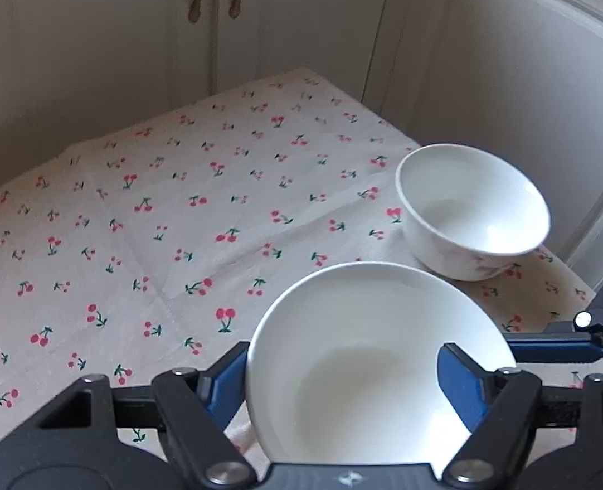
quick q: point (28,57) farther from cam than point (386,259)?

Yes

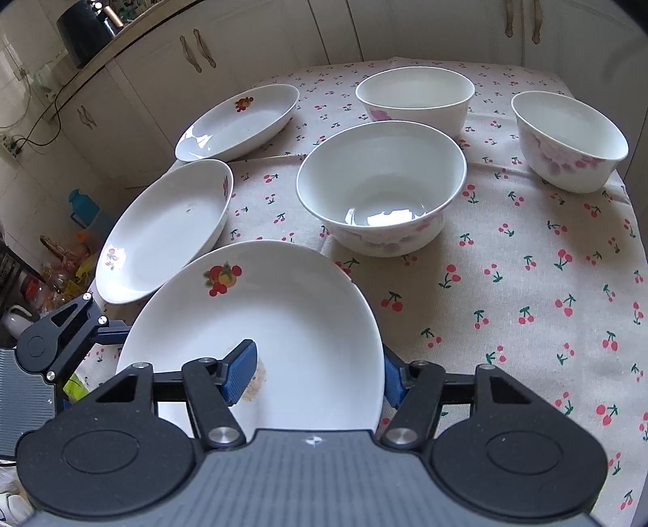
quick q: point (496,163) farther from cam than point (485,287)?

Yes

